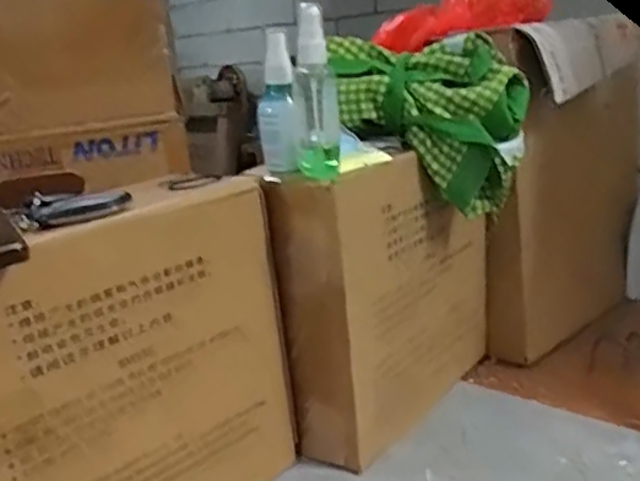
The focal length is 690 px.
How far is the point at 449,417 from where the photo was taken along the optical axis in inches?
27.83

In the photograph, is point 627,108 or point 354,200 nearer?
point 354,200

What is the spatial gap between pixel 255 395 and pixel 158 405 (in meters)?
0.096

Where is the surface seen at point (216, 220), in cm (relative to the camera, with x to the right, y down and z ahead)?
(-8.3, -1.6, 55.0)

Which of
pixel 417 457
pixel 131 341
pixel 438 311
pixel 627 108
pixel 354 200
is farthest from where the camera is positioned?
pixel 627 108

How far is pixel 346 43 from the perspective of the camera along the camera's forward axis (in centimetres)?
69.9

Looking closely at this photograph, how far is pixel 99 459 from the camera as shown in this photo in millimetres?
503

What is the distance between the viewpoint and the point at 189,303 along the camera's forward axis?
1.794 feet

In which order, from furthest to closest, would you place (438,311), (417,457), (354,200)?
(438,311) → (417,457) → (354,200)

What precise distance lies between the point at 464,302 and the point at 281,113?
1.020 ft

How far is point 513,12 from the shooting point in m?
0.774

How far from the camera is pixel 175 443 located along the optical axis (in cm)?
55.4

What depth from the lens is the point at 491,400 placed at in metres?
0.745

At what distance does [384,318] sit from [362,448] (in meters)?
0.122

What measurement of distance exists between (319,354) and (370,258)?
99 millimetres

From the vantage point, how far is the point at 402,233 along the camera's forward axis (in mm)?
642

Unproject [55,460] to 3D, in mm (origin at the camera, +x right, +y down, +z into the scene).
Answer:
(-184, 153, 477)

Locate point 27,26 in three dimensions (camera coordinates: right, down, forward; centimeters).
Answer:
(-30.4, -22.2, 71.3)

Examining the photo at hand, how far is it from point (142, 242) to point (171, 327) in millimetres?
75

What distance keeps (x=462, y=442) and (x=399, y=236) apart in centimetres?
21.1

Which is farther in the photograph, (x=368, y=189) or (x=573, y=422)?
(x=573, y=422)

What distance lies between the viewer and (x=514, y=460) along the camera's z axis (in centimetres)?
63.6

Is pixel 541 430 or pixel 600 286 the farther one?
pixel 600 286
